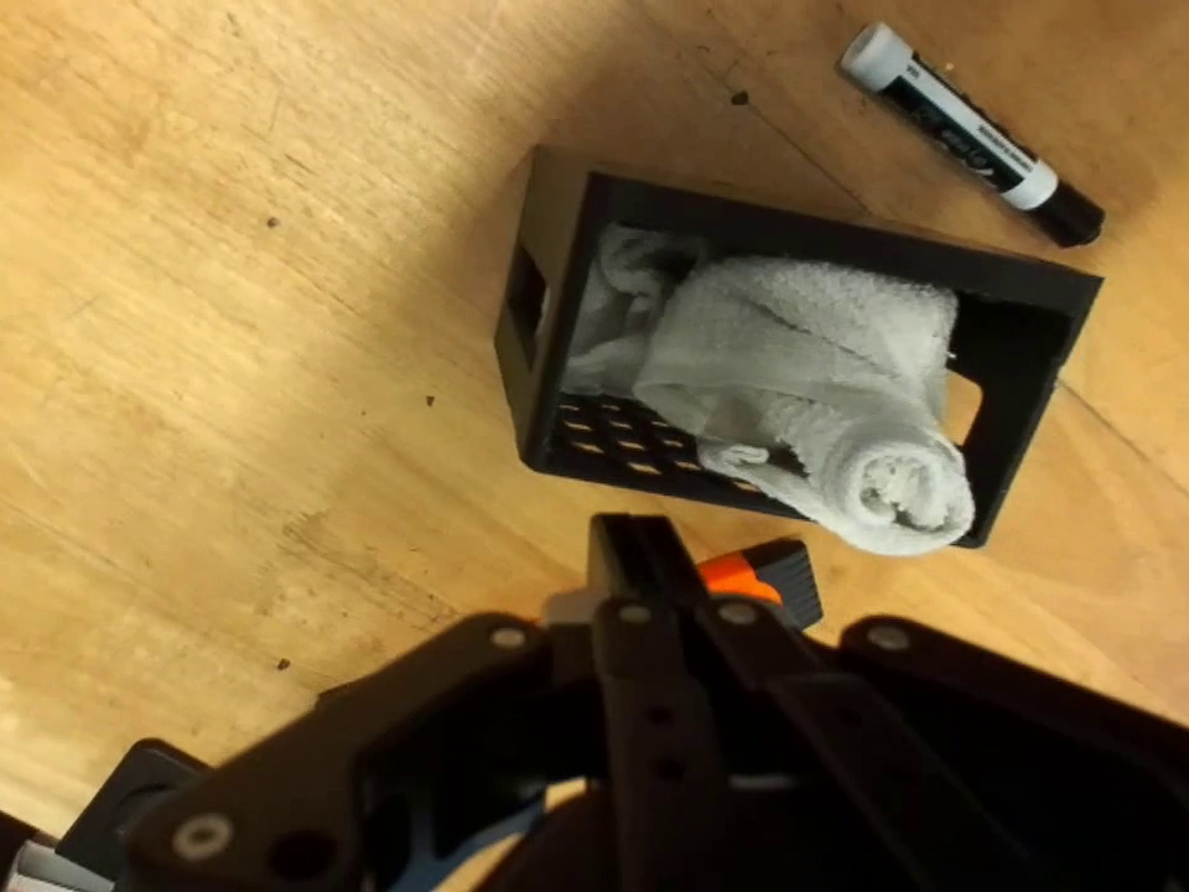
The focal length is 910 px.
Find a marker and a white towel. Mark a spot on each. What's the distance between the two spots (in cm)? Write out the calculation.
Marker: at (881, 63), depth ≈ 31.6 cm
White towel: at (793, 367), depth ≈ 23.7 cm
Gap across the image ≈ 12.7 cm
Depth gap = 31.6 - 23.7 = 7.9 cm
Total distance = √(gap across the image² + depth gap²) = √(12.7² + 7.9²) = 15.0 cm
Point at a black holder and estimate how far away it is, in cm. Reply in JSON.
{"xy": [590, 437], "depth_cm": 26.7}
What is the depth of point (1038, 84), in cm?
33.6
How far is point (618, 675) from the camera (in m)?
0.107
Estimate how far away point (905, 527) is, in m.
0.233
